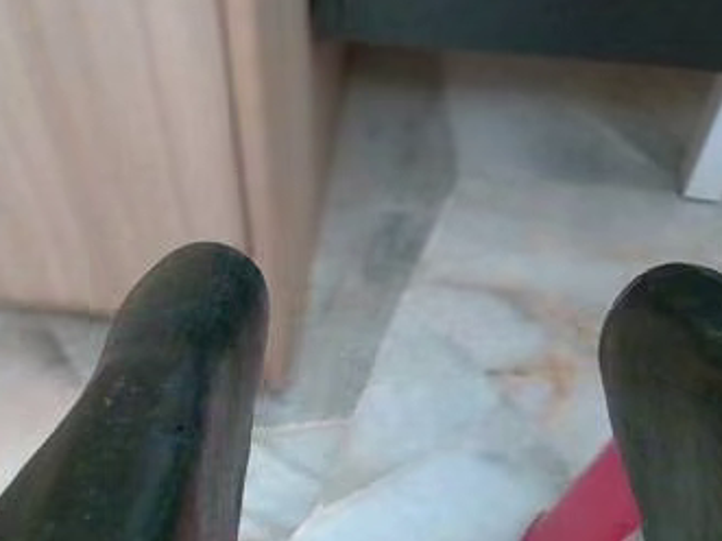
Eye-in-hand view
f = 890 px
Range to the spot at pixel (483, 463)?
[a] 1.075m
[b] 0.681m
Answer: [b]
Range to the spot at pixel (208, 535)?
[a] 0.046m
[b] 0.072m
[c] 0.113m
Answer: [b]
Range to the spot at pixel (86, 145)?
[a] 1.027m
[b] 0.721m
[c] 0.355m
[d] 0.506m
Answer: [d]
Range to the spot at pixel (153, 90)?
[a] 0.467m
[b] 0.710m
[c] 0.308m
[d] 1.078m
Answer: [a]
